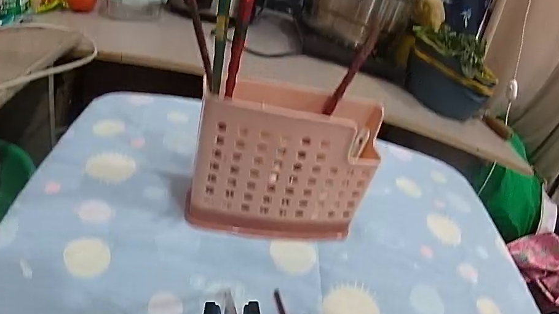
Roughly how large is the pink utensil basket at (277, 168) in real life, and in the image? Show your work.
Physical size: about 15.9 cm
Opposite edges: (274, 237), (298, 87)
Size in the image = sqrt((298 - 274)^2 + (237 - 87)^2) = 152 px
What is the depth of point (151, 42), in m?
0.685
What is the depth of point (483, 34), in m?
0.925
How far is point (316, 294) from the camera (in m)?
0.354
